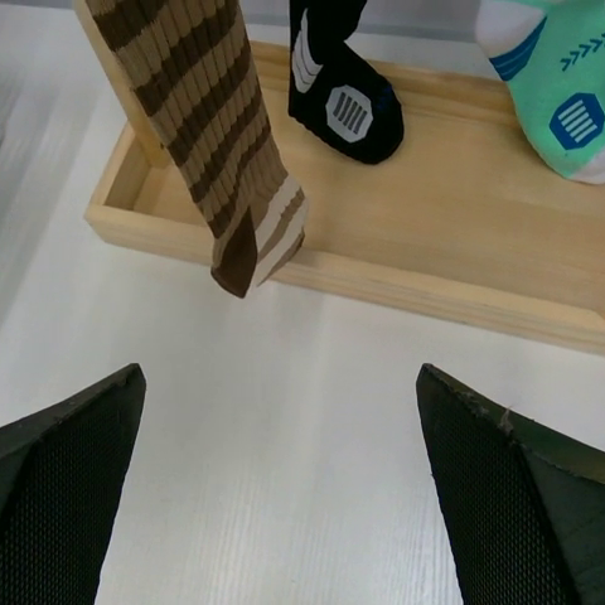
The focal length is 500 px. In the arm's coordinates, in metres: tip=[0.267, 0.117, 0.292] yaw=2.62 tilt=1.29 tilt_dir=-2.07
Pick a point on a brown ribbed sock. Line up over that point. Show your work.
Brown ribbed sock: pixel (183, 51)
Where the gripper would land: (303, 467)
Error right in the image ≈ -0.034 m
Error up in the image ≈ 0.112 m
Image right, in the arm's axes = (cos(yaw), sin(yaw)) = (cos(2.62), sin(2.62)) = (-0.867, 0.498)
Image up, in the arm's axes = (-sin(yaw), cos(yaw)) = (-0.498, -0.867)
Move = error right × image right + error up × image up = -0.034 × (-0.867, 0.498) + 0.112 × (-0.498, -0.867) = (-0.026, -0.114) m
Goal = tip + move = (0.267, 0.117) + (-0.026, -0.114) = (0.241, 0.003) m
Distance to move = √((-0.026)² + (-0.114)²) = 0.117 m
Lined up before moving (within 0.02 m)? 0.117 ≥ 0.02, so no
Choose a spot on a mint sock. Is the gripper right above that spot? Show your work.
Mint sock: pixel (552, 51)
Where the gripper would land: (303, 467)
Error right in the image ≈ 0.215 m
Error up in the image ≈ 0.323 m
Image right, in the arm's axes = (cos(yaw), sin(yaw)) = (cos(2.62), sin(2.62)) = (-0.867, 0.498)
Image up, in the arm's axes = (-sin(yaw), cos(yaw)) = (-0.498, -0.867)
Move = error right × image right + error up × image up = 0.215 × (-0.867, 0.498) + 0.323 × (-0.498, -0.867) = (-0.347, -0.173) m
Goal = tip + move = (0.267, 0.117) + (-0.347, -0.173) = (-0.080, -0.056) m
Distance to move = √((-0.347)² + (-0.173)²) = 0.388 m
Lined up (within 0.02 m)? 0.388 ≥ 0.02, so no
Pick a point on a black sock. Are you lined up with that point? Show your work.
Black sock: pixel (339, 97)
Where the gripper would land: (303, 467)
Error right in the image ≈ 0.037 m
Error up in the image ≈ 0.323 m
Image right, in the arm's axes = (cos(yaw), sin(yaw)) = (cos(2.62), sin(2.62)) = (-0.867, 0.498)
Image up, in the arm's axes = (-sin(yaw), cos(yaw)) = (-0.498, -0.867)
Move = error right × image right + error up × image up = 0.037 × (-0.867, 0.498) + 0.323 × (-0.498, -0.867) = (-0.193, -0.262) m
Goal = tip + move = (0.267, 0.117) + (-0.193, -0.262) = (0.074, -0.145) m
Distance to move = √((-0.193)² + (-0.262)²) = 0.325 m
Lined up (within 0.02 m)? 0.325 ≥ 0.02, so no
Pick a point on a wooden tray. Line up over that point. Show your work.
Wooden tray: pixel (460, 230)
Where the gripper would land: (303, 467)
Error right in the image ≈ 0.151 m
Error up in the image ≈ 0.215 m
Image right, in the arm's axes = (cos(yaw), sin(yaw)) = (cos(2.62), sin(2.62)) = (-0.867, 0.498)
Image up, in the arm's axes = (-sin(yaw), cos(yaw)) = (-0.498, -0.867)
Move = error right × image right + error up × image up = 0.151 × (-0.867, 0.498) + 0.215 × (-0.498, -0.867) = (-0.238, -0.111) m
Goal = tip + move = (0.267, 0.117) + (-0.238, -0.111) = (0.029, 0.006) m
Distance to move = √((-0.238)² + (-0.111)²) = 0.263 m
Lined up before moving (within 0.02 m)? 0.263 ≥ 0.02, so no
